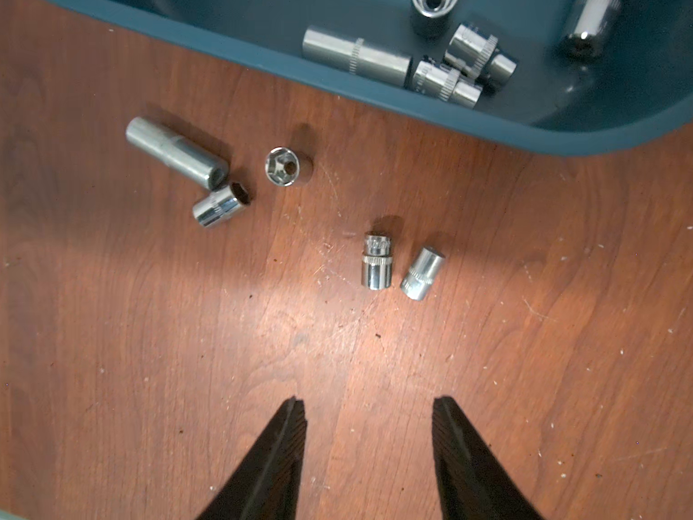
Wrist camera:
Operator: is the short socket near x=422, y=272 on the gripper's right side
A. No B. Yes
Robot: B
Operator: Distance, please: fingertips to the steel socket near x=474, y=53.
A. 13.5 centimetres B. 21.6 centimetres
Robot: A
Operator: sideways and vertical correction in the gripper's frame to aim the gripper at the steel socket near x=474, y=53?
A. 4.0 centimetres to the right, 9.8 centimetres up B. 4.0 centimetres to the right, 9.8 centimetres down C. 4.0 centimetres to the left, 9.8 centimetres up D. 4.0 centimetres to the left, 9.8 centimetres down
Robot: A
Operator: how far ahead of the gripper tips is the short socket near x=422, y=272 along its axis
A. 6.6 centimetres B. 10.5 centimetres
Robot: A
